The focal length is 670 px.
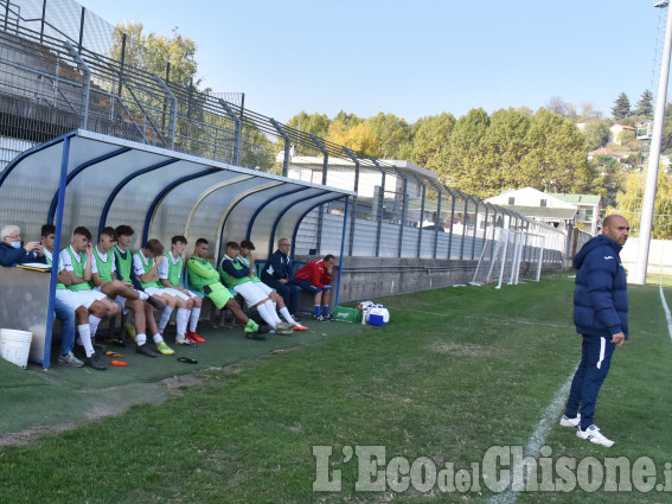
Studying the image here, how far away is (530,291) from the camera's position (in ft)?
74.0

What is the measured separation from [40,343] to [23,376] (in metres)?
0.58

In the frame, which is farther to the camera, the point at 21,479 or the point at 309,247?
the point at 309,247

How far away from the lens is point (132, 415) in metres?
5.07

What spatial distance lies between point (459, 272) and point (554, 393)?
16.4 m

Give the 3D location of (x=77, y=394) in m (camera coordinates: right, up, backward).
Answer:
(-2.11, -1.16, -5.44)

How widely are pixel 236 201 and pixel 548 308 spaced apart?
946 cm

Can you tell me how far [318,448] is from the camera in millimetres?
4694

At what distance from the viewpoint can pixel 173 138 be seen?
990 cm

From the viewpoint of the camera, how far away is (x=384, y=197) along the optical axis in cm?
1586

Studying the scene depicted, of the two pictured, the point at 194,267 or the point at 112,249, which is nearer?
the point at 112,249

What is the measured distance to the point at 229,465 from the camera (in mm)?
4217

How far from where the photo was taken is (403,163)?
121 feet

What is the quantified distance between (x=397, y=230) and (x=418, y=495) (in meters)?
13.1

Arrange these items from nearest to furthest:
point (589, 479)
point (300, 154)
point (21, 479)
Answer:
point (21, 479) < point (589, 479) < point (300, 154)

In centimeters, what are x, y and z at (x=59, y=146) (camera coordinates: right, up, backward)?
(-292, 112, -704)

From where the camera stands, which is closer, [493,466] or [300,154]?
[493,466]

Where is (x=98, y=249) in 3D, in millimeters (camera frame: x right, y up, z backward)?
(-2652, 27, -7441)

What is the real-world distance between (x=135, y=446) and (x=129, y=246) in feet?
16.2

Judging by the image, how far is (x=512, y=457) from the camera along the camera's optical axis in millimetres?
4898

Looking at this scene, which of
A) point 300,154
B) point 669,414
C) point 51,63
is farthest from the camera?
point 300,154

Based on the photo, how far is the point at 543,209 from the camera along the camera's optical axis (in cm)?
5895

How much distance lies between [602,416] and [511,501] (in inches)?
102
